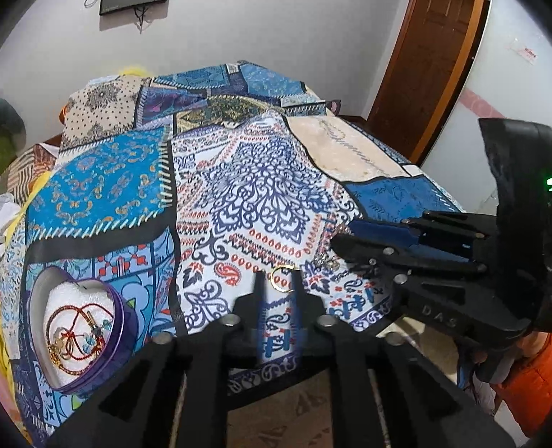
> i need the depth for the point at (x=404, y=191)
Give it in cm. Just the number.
24.1
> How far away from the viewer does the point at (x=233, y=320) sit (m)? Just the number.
0.082
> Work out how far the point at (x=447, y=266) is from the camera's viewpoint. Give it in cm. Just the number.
9.1
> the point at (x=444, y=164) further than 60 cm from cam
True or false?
True.
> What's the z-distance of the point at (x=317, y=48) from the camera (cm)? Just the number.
127.0
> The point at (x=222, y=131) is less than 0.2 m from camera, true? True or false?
False.
